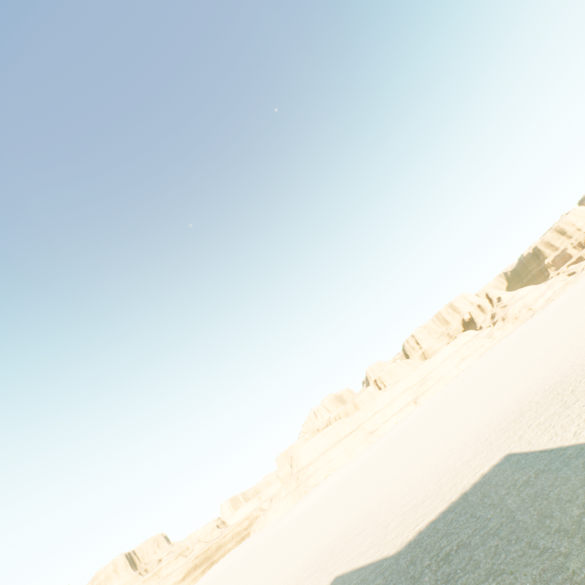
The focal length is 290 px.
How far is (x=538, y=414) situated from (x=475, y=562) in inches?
392

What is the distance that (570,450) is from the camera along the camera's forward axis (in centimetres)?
1000

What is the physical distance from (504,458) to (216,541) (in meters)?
87.3

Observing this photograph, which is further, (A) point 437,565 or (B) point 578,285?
(B) point 578,285

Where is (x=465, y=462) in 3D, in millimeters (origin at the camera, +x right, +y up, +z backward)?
(9494, -9343, -16031)

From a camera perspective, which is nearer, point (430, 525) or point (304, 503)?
point (430, 525)

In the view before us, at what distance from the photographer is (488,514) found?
10023 millimetres

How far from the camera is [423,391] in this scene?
78.9 meters

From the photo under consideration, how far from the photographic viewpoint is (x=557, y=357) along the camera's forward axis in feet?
74.0

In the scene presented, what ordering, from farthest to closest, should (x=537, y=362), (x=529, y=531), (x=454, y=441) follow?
(x=537, y=362) → (x=454, y=441) → (x=529, y=531)

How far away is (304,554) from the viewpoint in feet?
75.2

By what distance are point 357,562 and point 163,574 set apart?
92.2m

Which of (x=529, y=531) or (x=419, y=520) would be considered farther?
(x=419, y=520)

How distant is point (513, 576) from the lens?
695 centimetres

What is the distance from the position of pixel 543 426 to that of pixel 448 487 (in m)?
5.32

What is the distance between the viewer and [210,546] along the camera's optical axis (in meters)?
73.2

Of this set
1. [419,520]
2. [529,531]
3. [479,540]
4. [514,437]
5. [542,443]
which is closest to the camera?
[529,531]

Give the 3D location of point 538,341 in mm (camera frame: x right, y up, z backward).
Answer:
(30424, -6040, -36125)

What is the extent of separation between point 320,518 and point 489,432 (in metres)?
23.6

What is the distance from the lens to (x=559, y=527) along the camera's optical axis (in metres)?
7.28

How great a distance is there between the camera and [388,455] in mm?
39156

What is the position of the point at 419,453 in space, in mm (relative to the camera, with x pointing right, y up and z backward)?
(11476, -14625, -26516)

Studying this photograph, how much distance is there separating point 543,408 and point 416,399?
69077 mm
